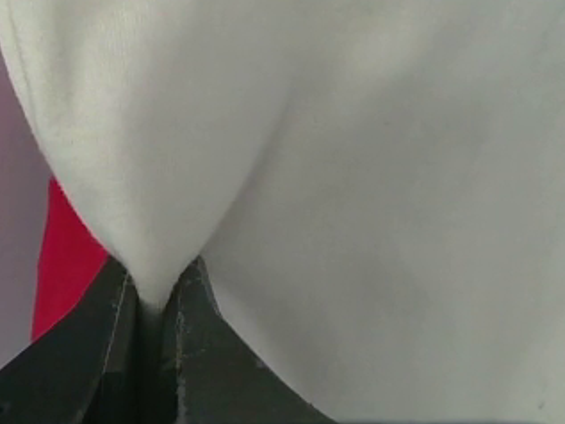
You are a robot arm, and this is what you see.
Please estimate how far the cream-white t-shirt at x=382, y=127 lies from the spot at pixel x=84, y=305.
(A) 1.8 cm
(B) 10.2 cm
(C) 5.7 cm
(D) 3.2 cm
(B)
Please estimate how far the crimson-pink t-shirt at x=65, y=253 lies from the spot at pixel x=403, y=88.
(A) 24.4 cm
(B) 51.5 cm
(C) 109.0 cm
(A)
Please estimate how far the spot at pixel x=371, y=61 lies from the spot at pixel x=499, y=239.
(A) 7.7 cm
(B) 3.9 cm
(A)
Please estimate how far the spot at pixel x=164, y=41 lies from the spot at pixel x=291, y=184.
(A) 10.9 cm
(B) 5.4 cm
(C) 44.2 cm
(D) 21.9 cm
(B)
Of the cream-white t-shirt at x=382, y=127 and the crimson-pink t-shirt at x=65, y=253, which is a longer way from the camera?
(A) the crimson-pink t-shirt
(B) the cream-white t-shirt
(A)
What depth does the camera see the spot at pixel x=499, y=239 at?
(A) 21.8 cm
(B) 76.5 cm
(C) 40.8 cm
(A)
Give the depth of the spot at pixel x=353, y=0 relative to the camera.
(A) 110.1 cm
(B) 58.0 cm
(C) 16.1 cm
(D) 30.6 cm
(C)
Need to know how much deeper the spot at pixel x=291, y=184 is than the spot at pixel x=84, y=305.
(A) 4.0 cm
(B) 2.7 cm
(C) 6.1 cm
(C)
